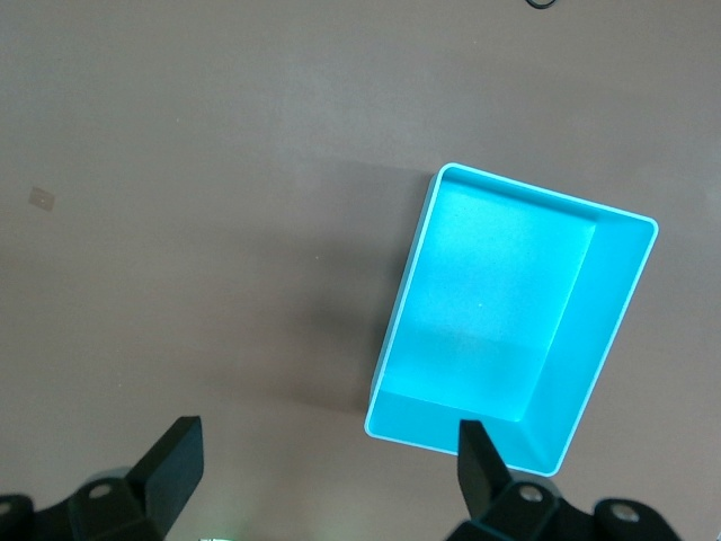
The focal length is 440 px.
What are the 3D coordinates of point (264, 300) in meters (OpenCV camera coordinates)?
(-0.130, 0.037, 0.573)

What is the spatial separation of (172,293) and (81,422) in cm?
24.1

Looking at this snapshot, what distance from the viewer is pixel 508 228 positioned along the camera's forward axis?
0.551 meters

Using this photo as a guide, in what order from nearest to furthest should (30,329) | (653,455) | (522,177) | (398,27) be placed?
(398,27)
(522,177)
(30,329)
(653,455)

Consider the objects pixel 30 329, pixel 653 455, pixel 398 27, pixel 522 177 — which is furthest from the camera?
pixel 653 455

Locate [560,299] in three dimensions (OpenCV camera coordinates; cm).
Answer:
(26.0, 3.6, 57.2)

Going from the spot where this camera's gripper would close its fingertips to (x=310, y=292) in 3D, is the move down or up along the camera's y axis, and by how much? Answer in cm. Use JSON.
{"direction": "up", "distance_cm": 3.3}

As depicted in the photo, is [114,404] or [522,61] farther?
[114,404]

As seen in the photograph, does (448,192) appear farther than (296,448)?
No

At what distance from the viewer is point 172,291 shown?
57.0 cm

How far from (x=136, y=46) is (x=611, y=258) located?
0.607 m

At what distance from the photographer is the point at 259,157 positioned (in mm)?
532

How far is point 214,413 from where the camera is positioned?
23.99 inches

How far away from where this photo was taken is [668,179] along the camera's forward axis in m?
0.538

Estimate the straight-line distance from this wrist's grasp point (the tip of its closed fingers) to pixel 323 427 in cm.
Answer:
48.1

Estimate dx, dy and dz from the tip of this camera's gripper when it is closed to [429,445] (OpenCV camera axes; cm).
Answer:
(8.8, 14.2, 34.2)

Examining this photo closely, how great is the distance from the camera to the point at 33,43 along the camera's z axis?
0.503 meters

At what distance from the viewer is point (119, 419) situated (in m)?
0.611

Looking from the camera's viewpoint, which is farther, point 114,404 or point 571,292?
point 114,404

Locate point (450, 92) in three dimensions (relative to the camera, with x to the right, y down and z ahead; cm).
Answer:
(10.3, -21.3, 51.6)

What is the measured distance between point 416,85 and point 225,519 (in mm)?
664

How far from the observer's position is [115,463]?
24.68 inches

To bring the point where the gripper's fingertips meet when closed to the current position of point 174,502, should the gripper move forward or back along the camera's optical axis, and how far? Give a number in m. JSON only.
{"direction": "back", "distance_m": 0.037}

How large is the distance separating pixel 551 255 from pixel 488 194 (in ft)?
0.380

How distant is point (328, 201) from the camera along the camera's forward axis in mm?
545

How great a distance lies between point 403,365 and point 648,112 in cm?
43.7

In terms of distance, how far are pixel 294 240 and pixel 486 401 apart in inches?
13.47
